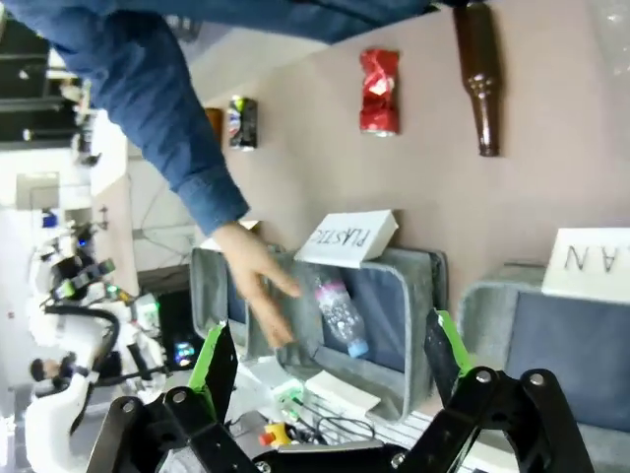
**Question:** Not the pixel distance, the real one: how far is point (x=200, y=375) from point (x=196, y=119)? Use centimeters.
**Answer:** roughly 41.5 cm

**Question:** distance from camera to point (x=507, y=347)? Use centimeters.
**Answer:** Looks like 38.6 cm.

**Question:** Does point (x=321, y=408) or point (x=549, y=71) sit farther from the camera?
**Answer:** Point (x=321, y=408), it's more distant.

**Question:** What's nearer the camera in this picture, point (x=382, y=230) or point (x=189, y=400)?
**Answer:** Looks like point (x=189, y=400).

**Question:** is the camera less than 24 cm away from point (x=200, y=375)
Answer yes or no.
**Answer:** yes

